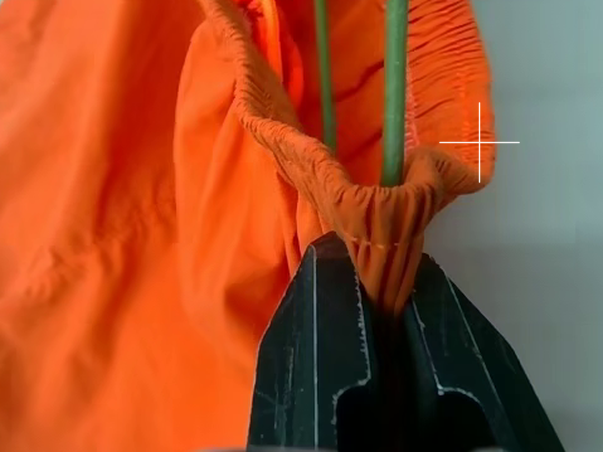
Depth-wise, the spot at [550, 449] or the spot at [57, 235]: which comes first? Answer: spot at [550, 449]
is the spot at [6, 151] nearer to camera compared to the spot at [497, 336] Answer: no
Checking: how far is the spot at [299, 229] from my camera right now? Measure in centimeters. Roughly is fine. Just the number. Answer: 10
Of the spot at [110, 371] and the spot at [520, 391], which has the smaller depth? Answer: spot at [520, 391]
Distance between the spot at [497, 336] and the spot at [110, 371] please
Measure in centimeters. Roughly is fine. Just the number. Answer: 16
